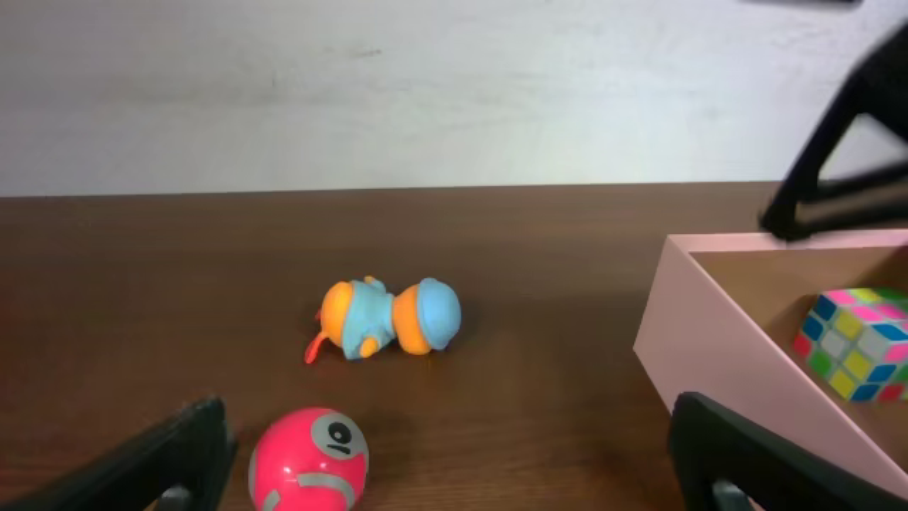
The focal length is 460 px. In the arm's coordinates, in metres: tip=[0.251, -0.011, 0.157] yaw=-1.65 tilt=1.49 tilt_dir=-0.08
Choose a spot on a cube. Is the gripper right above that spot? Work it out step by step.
Cube: pixel (853, 335)
Going straight down, the gripper lands: below the picture
Offset right in the picture: about 0.275 m
Offset up in the picture: about 0.178 m
Picture right, in the arm's axes = (cos(yaw), sin(yaw)) = (cos(-1.65), sin(-1.65)) = (-0.079, -0.997)
Picture up, in the arm's axes = (-sin(yaw), cos(yaw)) = (0.997, -0.079)
Move = offset right * picture right + offset up * picture up = 0.275 * (-0.079, -0.997) + 0.178 * (0.997, -0.079) = (0.156, -0.288) m
New position = tip + move = (0.251, -0.011) + (0.156, -0.288) = (0.407, -0.299) m
Length of the move = sqrt(0.156^2 + (-0.288)^2) = 0.328 m
Lined up (within 0.02 m)? 0.328 >= 0.02, so no
